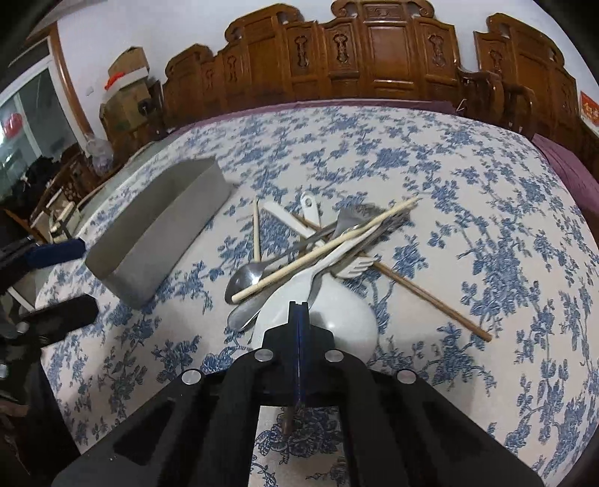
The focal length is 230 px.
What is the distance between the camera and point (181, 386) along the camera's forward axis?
0.193 feet

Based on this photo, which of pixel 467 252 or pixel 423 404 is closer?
pixel 423 404

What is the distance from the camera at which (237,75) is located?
1102mm

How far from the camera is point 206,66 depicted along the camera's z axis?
43.96 inches

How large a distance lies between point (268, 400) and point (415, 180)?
268 mm

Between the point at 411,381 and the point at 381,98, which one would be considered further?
the point at 381,98

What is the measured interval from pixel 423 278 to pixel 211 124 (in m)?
0.780

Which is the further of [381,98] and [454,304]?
[381,98]

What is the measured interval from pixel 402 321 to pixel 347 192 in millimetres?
156

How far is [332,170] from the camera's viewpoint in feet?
0.940

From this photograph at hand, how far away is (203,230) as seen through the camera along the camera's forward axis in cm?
26.2

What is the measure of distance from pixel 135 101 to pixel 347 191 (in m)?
2.100

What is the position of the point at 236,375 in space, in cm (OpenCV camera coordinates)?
(-2.1, 4.1, 6.7)

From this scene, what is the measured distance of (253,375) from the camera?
0.223 feet

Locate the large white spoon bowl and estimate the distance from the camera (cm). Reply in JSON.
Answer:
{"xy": [337, 318], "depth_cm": 13.5}

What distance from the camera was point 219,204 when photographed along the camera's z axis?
0.923 feet

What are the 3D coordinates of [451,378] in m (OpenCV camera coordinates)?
(0.099, 0.081, 0.108)

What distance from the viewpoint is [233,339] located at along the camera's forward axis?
0.163 m
